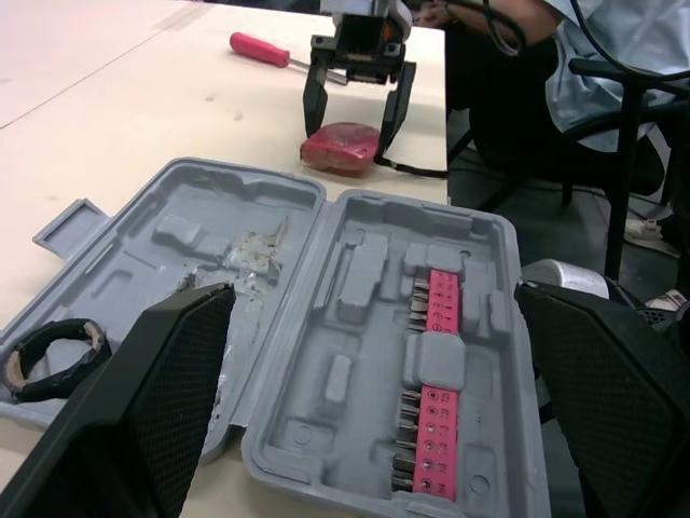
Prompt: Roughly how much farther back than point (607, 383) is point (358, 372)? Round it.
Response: 14 cm

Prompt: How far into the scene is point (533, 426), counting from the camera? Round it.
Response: 18 cm

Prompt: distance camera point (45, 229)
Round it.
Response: 23 cm

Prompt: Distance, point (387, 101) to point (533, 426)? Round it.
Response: 27 cm

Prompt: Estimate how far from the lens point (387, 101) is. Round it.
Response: 35 cm

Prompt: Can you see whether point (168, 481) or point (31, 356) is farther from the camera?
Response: Point (31, 356)

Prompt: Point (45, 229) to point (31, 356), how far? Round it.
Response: 7 cm

